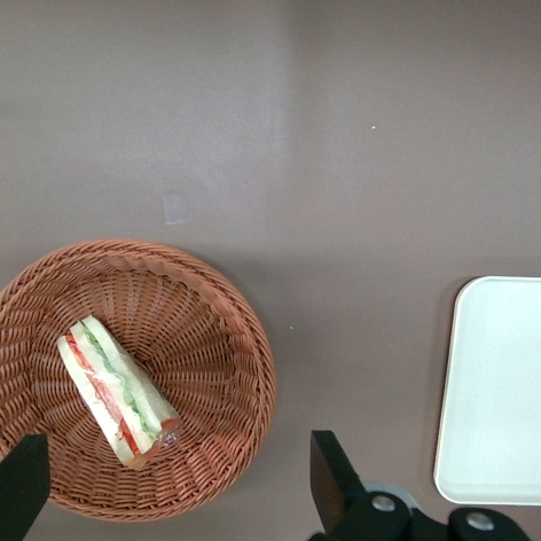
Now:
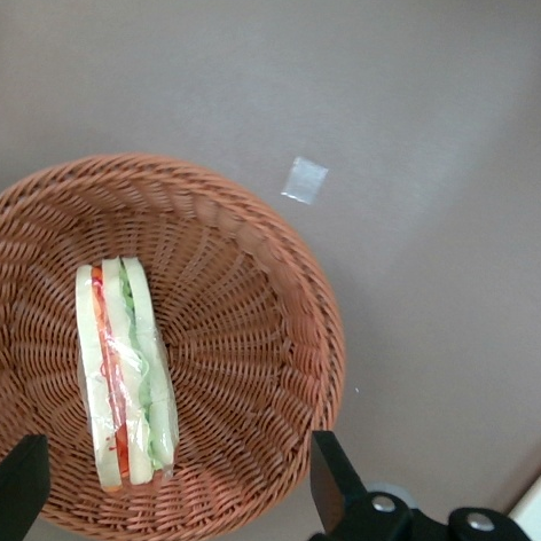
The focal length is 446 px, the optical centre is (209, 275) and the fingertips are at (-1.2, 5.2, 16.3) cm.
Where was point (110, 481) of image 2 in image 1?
[127, 457]
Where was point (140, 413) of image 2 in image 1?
[129, 409]
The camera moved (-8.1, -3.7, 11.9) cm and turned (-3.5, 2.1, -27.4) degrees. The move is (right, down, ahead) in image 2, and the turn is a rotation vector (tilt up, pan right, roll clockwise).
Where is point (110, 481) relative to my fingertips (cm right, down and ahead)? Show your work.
Same point in image 1: (127, 457)
Lens distortion: small
With the camera's turn undone = (127, 457) rotated by (3.5, -2.1, 27.4) degrees = (44, 368)
Parallax in y = 368 − 481 = -113 px
Pixels from centre = 368 − 275 = 93 px
Depth = (focal length × move down − pixels from centre × move ahead) ÷ parallax = (446 × (-3.7) − 93 × 11.9) ÷ (-113) = (-1650.2 − 1106.7) ÷ (-113) = -2756.9 ÷ (-113) = 24.4 cm
Right of the camera ≈ -5.5 cm
Down from the camera ≈ 11.4 cm
Offset = (right, down, depth) − fingertips = (-5.5, 11.4, 24.4) − (-1.2, 5.2, 16.3) = (-4.3, 6.2, 8.1) cm
Would closing now pinch that exact spot? no
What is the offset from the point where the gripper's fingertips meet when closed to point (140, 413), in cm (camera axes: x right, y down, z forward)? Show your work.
Same point in image 1: (129, 409)
Lens distortion: small
With the camera's turn undone = (129, 409) rotated by (3.5, -2.1, 27.4) degrees = (67, 327)
Parallax in y = 327 − 413 = -86 px
Pixels from centre = 327 − 275 = 52 px
Depth = (focal length × move down − pixels from centre × move ahead) ÷ parallax = (446 × (-3.7) − 52 × 11.9) ÷ (-86) = (-1650.2 − 618.8) ÷ (-86) = -2269 ÷ (-86) = 26.4 cm
Right of the camera = (x − centre x) × depth ÷ focal length = (140 − 209) × 26.4 ÷ 446 = -4.1 cm
Down from the camera = (y − centre y) × depth ÷ focal length = (413 − 275) × 26.4 ÷ 446 = 8.2 cm
Offset = (right, down, depth) − fingertips = (-4.1, 8.2, 26.4) − (-1.2, 5.2, 16.3) = (-2.9, 3.0, 10.1) cm
Would closing now pinch that exact spot? no
